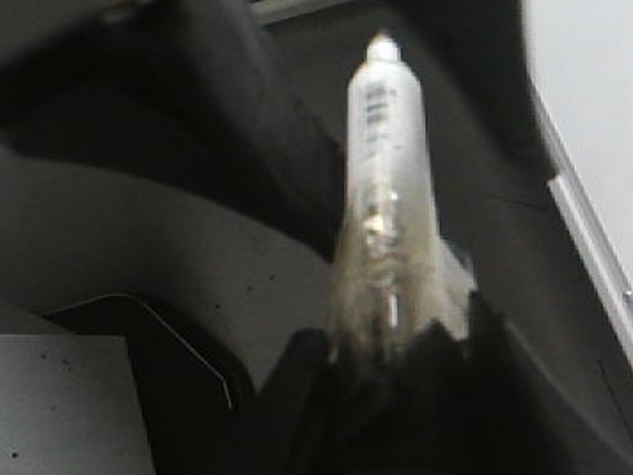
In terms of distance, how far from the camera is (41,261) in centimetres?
111.5

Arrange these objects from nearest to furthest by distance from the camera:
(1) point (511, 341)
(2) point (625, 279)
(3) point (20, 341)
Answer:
(1) point (511, 341) < (2) point (625, 279) < (3) point (20, 341)

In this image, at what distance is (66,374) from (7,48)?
0.71m

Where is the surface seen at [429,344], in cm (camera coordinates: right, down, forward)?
(1.4, 1.3, 10.6)

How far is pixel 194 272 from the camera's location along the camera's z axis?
1104mm

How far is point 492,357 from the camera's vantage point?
0.10 metres

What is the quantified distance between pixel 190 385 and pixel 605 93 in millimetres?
663

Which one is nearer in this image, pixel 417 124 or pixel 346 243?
pixel 346 243

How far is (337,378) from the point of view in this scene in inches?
3.94

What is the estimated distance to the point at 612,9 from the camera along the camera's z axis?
0.37 metres

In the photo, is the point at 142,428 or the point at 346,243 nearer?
the point at 346,243

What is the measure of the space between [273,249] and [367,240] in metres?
0.98

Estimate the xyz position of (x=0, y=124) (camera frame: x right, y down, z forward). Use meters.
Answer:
(-0.043, -0.016, 0.124)

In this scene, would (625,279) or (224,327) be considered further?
(224,327)

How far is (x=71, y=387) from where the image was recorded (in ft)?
2.51

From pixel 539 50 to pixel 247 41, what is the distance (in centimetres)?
31.4

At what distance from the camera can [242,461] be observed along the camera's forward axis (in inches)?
3.31

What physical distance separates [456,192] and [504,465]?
1.03 metres

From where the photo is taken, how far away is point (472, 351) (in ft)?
0.34

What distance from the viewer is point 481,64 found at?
13.1cm

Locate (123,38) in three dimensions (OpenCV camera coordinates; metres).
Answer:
(-0.024, -0.025, 0.111)

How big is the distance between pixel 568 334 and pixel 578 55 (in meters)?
0.68

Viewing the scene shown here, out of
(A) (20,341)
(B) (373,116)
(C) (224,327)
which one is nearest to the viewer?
(B) (373,116)
